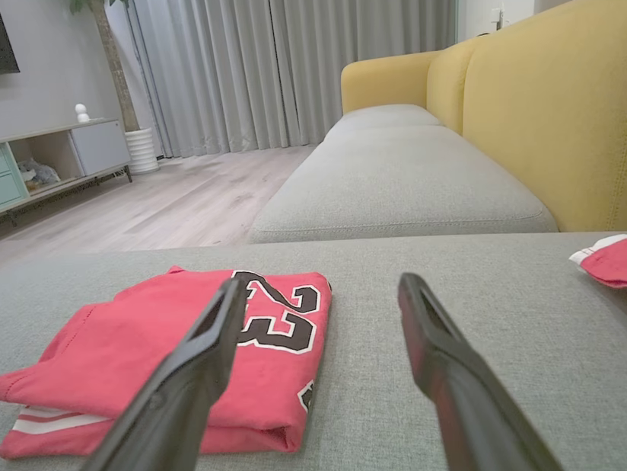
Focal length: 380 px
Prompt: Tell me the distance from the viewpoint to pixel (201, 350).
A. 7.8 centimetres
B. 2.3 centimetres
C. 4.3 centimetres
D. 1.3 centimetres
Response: A

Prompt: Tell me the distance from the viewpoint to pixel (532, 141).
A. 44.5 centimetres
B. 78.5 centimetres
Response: B

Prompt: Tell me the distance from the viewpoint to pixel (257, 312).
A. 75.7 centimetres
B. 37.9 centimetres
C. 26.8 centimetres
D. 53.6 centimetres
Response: C

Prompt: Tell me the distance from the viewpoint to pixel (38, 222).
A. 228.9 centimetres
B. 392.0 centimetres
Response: A

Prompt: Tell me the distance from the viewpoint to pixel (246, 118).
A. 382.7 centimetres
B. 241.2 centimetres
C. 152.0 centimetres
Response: A

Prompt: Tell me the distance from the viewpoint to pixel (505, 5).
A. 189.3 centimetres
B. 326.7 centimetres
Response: A

